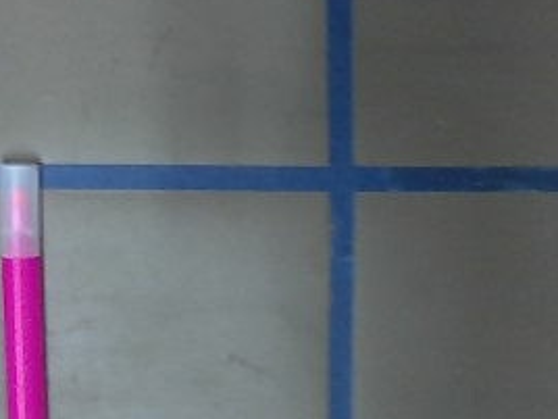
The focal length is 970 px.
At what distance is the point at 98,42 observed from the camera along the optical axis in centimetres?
37.3

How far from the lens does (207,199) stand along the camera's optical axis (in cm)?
38.3

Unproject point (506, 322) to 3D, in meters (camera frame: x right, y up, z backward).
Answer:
(0.093, -0.046, -0.397)

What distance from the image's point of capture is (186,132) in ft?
1.245

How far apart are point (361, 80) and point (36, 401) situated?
18.1 centimetres

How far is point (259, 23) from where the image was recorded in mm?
376

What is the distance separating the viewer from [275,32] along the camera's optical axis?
0.377 metres

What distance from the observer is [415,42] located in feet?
1.250

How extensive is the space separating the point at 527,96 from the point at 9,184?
0.674 ft

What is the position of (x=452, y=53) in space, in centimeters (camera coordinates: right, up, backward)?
(6.8, 6.1, -38.2)

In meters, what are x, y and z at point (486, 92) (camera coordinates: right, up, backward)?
(0.081, 0.046, -0.385)

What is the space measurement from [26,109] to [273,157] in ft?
0.324

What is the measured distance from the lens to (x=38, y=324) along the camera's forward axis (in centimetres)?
37.9

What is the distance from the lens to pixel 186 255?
0.385 m

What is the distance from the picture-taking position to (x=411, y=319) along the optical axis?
0.395m

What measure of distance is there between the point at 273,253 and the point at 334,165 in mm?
42

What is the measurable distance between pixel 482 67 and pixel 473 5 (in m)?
0.024

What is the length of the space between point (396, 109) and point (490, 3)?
0.054m
